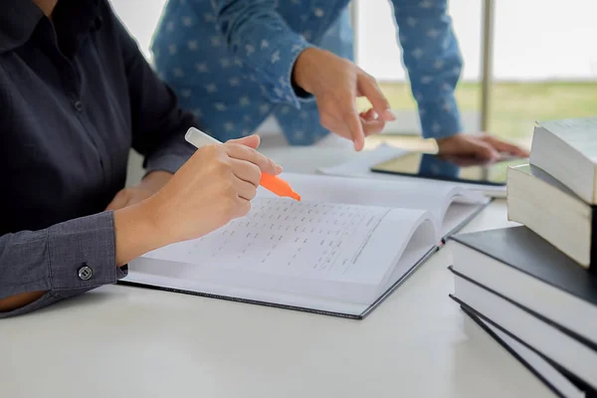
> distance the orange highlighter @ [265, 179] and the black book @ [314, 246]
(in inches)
3.4 in
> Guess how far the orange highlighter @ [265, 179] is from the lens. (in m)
1.018 m
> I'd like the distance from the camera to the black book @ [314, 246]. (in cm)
99.0 cm
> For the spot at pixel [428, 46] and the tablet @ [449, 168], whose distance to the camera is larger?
the spot at pixel [428, 46]
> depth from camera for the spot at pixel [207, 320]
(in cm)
90.3 cm
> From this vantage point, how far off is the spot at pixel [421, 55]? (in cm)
159.0 cm
